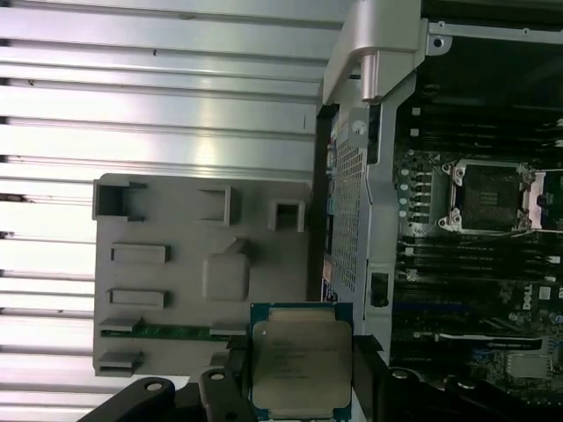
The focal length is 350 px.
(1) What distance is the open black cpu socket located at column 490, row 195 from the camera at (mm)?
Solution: Measured from the camera, the open black cpu socket located at column 490, row 195 is 353 millimeters away.
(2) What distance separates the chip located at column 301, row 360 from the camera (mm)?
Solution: The camera sees the chip located at column 301, row 360 at a depth of 144 millimeters.
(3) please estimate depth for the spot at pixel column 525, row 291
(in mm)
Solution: From the lens, the spot at pixel column 525, row 291 is about 359 millimeters away.
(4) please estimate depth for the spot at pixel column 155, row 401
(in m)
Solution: The camera is separated from the spot at pixel column 155, row 401 by 0.093 meters.
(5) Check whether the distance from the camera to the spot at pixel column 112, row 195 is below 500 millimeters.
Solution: yes
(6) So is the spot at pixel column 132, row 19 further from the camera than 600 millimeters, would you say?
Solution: no
